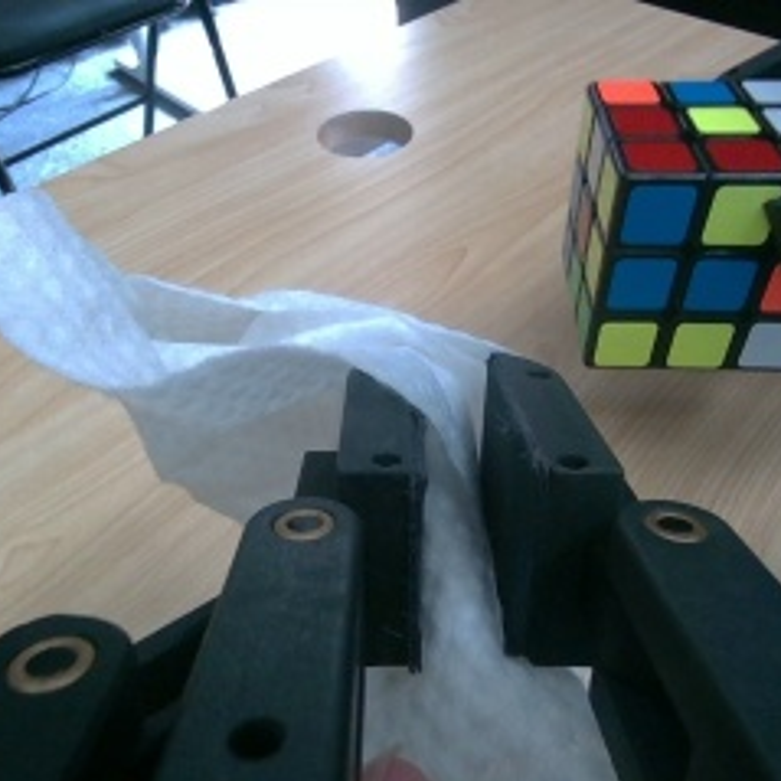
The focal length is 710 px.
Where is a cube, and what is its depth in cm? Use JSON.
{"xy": [687, 223], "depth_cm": 15.8}
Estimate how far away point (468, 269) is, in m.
0.291
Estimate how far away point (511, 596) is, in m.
0.081
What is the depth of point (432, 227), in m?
0.311
